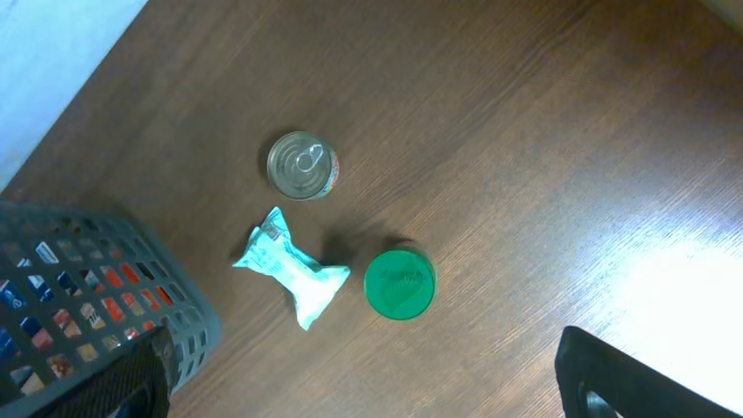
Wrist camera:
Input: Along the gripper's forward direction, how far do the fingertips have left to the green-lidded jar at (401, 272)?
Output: 0.22 m
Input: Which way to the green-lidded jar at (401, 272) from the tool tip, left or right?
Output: Right
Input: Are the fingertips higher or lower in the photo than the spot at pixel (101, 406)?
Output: Higher
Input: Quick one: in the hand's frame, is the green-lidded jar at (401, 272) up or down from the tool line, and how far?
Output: Down: 0.13 m
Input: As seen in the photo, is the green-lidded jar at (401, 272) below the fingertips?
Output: No
